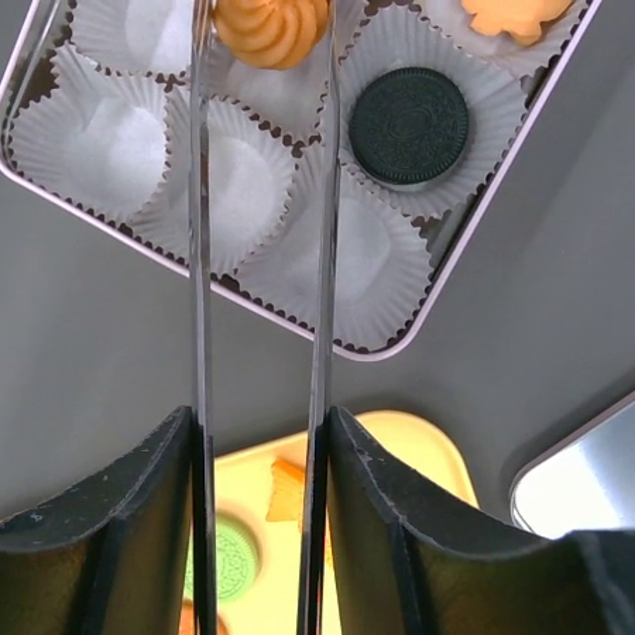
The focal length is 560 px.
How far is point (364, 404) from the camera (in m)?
0.254
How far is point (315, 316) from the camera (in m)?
0.240
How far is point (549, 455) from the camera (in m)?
0.240
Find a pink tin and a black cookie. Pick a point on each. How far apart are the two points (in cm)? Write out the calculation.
Pink tin: at (388, 353), depth ≈ 21.0 cm
Black cookie: at (408, 124), depth ≈ 22.1 cm
Offset in the image plane ≈ 9.2 cm
Depth offset = 22.1 − 21.0 = 1.1 cm
Distance = √(offset in the image plane² + depth offset²) = √(9.2² + 1.1²) = 9.3 cm
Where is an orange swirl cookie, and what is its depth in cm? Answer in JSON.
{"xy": [273, 27], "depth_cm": 19.2}
